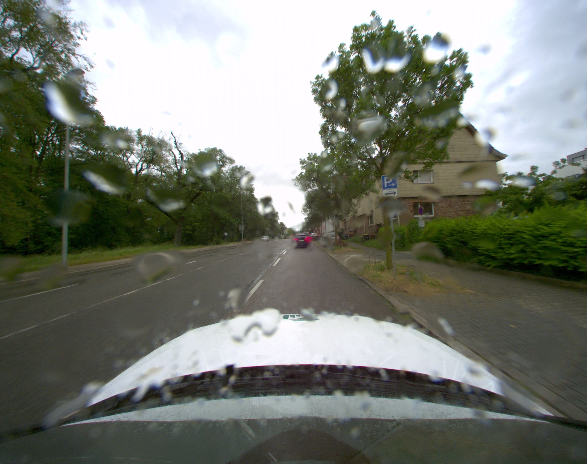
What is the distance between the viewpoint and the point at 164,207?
2759 centimetres

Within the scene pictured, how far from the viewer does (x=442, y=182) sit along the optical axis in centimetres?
1790

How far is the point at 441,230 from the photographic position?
8.95 meters

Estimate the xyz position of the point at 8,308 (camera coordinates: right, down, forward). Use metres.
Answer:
(-6.65, 1.76, 5.04)

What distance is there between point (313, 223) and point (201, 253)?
29059 millimetres

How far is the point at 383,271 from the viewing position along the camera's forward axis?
7259 millimetres

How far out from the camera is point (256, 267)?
990cm

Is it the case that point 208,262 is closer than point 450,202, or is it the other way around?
point 208,262

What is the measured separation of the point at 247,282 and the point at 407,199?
1591 cm

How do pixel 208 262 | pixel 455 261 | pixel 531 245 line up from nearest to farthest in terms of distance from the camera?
pixel 531 245 → pixel 455 261 → pixel 208 262

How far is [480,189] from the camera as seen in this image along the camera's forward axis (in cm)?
1785

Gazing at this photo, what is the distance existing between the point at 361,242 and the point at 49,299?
22318mm

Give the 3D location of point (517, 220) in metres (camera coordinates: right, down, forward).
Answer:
(6.30, -0.29, 6.28)

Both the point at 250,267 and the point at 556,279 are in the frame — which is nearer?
the point at 556,279

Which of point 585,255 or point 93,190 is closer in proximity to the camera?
point 585,255

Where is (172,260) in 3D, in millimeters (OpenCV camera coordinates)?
(-8460, 1975, 14795)

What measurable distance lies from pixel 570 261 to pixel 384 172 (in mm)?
5012

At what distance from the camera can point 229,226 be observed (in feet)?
155

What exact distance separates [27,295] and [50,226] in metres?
30.5

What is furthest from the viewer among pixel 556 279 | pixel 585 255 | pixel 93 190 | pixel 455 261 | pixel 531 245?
pixel 93 190

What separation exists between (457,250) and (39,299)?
13258 mm

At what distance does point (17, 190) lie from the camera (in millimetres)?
14420

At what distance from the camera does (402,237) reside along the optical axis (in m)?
14.9
